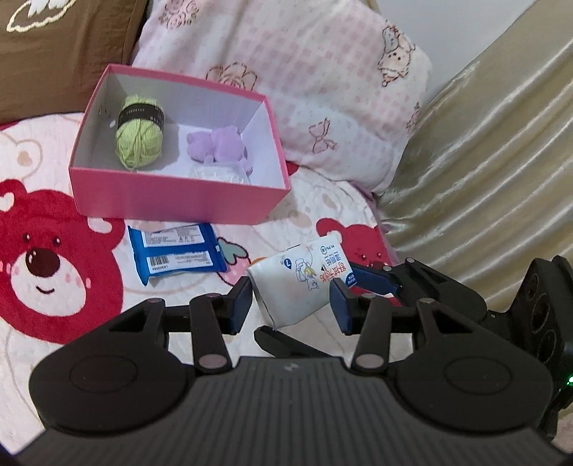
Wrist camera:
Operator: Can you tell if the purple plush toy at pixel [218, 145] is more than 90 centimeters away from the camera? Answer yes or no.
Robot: No
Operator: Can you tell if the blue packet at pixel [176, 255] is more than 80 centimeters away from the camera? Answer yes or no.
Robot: No
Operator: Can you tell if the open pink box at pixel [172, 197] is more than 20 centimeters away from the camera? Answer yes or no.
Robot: Yes
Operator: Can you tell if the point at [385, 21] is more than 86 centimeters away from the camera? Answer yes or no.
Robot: No
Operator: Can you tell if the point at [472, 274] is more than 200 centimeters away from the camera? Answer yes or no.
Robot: No
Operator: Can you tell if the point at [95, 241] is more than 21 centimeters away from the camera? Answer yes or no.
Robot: Yes
